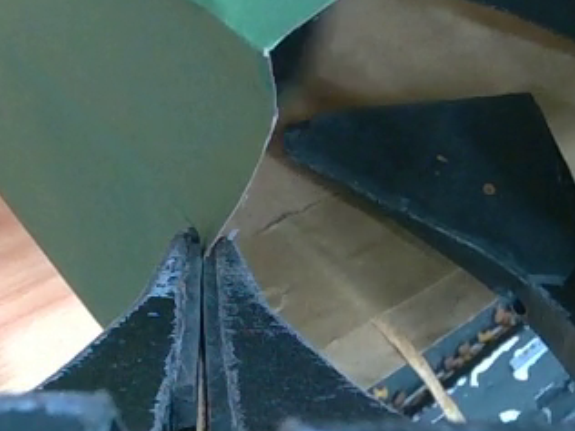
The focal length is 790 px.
Question: Which object, pixel 364,257 or pixel 22,337, has more distance to the camera?
Answer: pixel 22,337

Question: Pixel 281,408 is how far from the camera? Answer in mm.
Answer: about 75 millimeters

Question: Depth-wise, pixel 124,71 or pixel 273,182: which comes first?
Answer: pixel 124,71

